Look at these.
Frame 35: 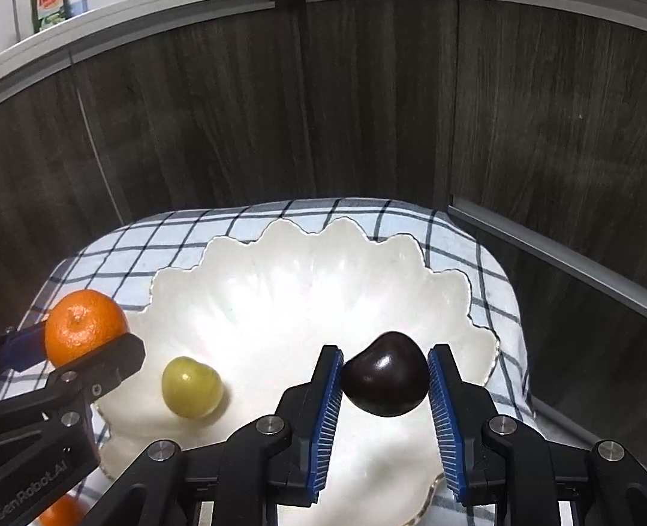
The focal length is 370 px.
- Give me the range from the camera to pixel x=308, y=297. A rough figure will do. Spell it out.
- Thirty-four centimetres
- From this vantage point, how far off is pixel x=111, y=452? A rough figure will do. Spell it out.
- Nineteen centimetres
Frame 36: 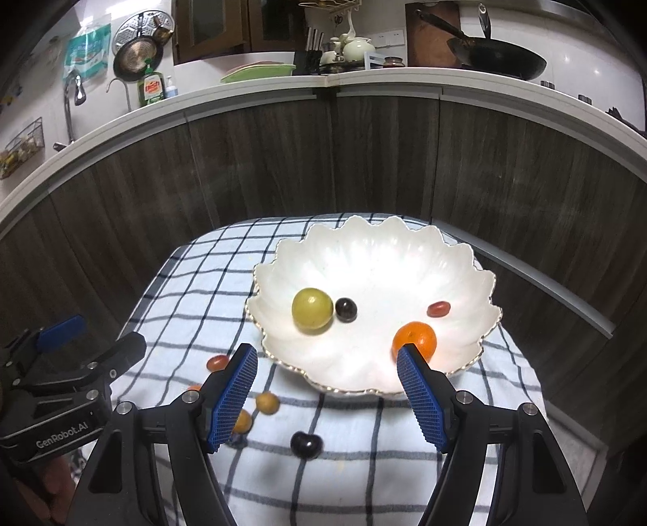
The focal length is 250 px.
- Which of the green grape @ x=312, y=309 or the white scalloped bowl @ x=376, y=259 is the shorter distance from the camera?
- The green grape
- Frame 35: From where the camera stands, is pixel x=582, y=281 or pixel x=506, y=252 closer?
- Pixel x=582, y=281
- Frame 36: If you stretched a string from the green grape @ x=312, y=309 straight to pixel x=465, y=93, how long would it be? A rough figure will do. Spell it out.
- Fifty-two centimetres
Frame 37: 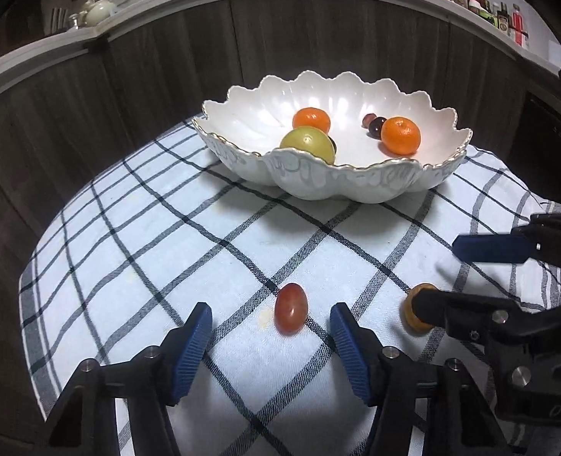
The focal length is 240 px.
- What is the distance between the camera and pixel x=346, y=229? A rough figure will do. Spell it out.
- Seventeen centimetres
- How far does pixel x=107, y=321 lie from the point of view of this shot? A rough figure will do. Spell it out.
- Thirteen centimetres
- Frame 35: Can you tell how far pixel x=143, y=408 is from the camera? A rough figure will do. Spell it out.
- Twenty-five centimetres
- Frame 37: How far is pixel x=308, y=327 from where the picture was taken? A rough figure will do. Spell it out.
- Thirteen centimetres
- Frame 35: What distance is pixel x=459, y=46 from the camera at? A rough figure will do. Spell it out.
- Forty centimetres
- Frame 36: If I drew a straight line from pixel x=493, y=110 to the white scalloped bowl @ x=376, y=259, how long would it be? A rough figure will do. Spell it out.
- Forty centimetres
